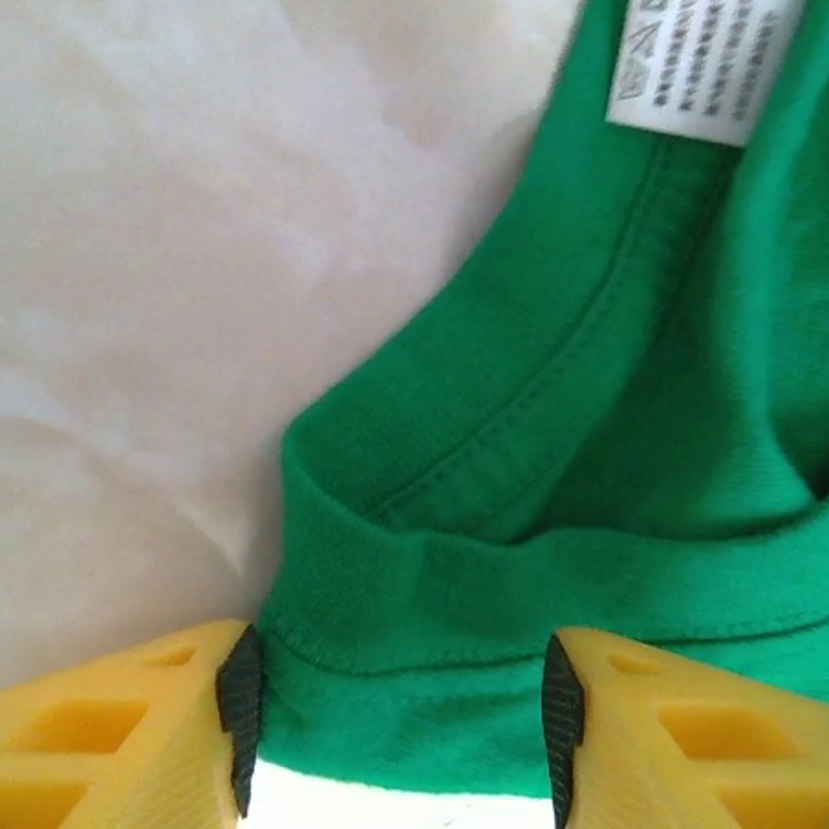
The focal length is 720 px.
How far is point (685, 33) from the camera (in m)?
0.091
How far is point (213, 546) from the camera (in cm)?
9.2
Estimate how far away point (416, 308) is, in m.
0.098
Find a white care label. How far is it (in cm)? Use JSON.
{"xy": [714, 41], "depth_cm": 9.0}
